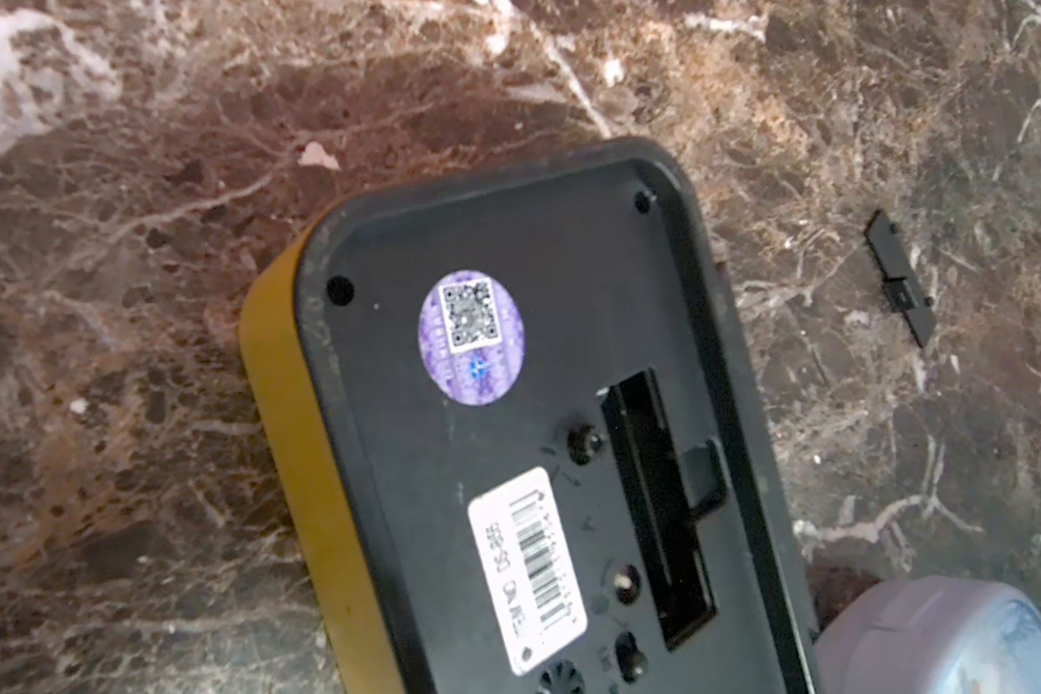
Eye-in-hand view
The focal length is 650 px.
What is the true length of the white barcode label located at [514, 519], not its size in pixels? Use millimeters. Leave out the unit.
Answer:
32
How far does the round purple sticker located at [469, 313] sit from the white barcode label located at [514, 519]? Use millimeters. Leave out the unit.
Answer:
37
